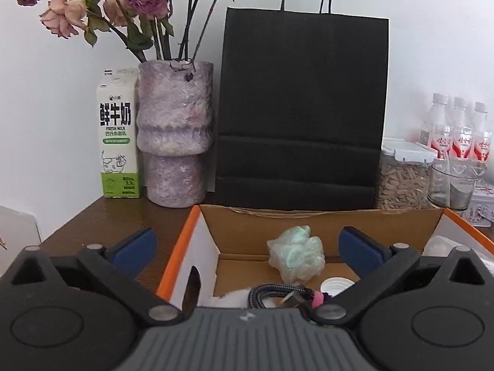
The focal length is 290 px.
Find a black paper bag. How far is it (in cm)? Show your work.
Location: (302, 105)
Opposite edges: (218, 103), (384, 117)
Apparent size = √((384 - 218)² + (117 - 103)²) = 167 px
Real size ≈ 25.3 cm
Distance = focal length × real size / apparent size = 290 × 25.3 / 167 = 43.9 cm
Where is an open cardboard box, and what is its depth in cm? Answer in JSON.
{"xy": [327, 228], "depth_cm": 32.3}
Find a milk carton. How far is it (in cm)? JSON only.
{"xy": [118, 136], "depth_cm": 46.8}
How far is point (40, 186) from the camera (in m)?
0.627
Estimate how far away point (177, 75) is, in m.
0.409
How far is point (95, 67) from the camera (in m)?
0.536
